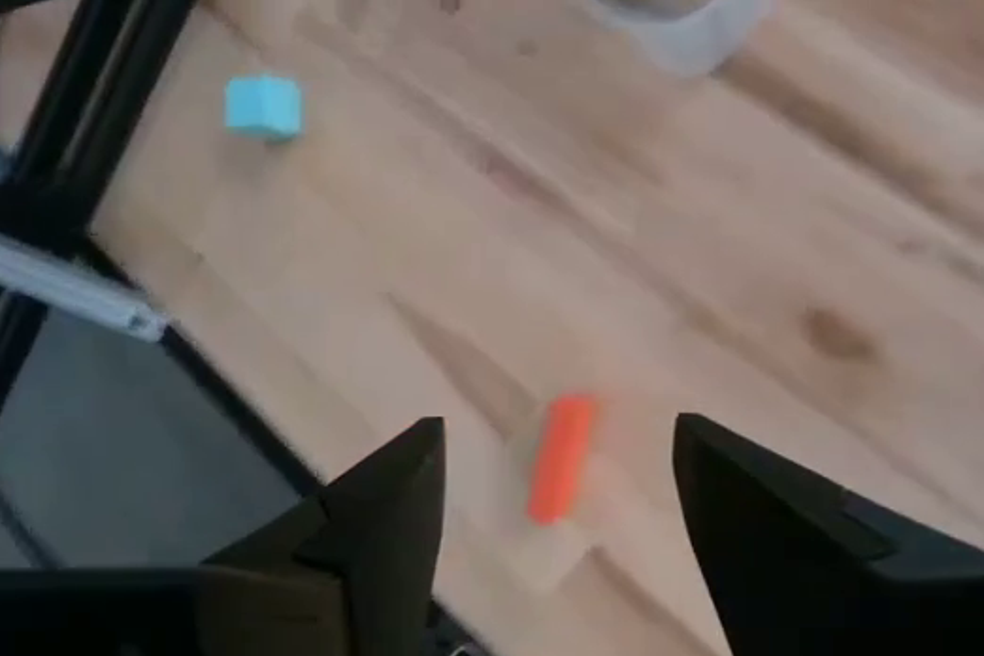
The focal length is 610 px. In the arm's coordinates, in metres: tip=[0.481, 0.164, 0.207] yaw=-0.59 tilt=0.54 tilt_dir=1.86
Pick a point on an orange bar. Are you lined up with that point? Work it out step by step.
Orange bar: pixel (575, 408)
Spot straight below the gripper: (710, 362)
Error right in the picture ~ -0.065 m
Error up in the picture ~ -0.024 m
Picture right, in the arm's axes = (cos(yaw), sin(yaw)) = (cos(-0.59), sin(-0.59)) = (0.831, -0.556)
Picture up, in the arm's axes = (-sin(yaw), cos(yaw)) = (0.556, 0.831)
Move = error right * picture right + error up * picture up = -0.065 * (0.831, -0.556) + (-0.024) * (0.556, 0.831) = (-0.067, 0.016) m
New position = tip + move = (0.481, 0.164) + (-0.067, 0.016) = (0.414, 0.180) m
Distance to move = sqrt((-0.067)**2 + 0.016**2) = 0.069 m
Lined up (within 0.02 m)? 0.069 >= 0.02, so no
